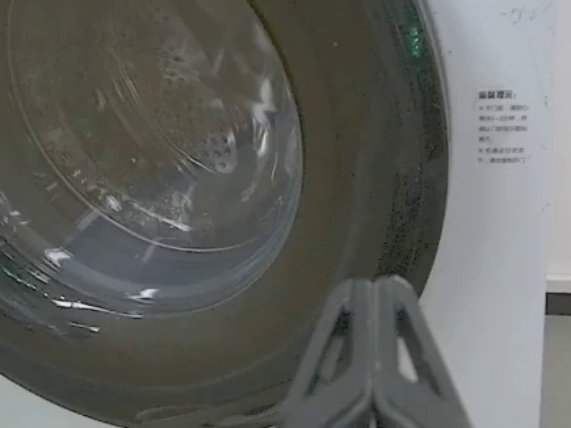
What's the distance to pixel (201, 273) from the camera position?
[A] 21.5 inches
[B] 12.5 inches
[A]
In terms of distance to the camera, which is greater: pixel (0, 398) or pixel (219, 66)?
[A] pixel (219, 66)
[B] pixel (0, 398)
[B]
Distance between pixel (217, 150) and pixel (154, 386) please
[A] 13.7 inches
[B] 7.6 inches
[B]
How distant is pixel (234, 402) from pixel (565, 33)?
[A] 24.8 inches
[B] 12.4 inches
[A]
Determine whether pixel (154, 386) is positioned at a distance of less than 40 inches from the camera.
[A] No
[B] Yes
[B]
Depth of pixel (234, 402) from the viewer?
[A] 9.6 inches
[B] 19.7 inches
[B]
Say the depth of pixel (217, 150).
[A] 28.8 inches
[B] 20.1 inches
[B]
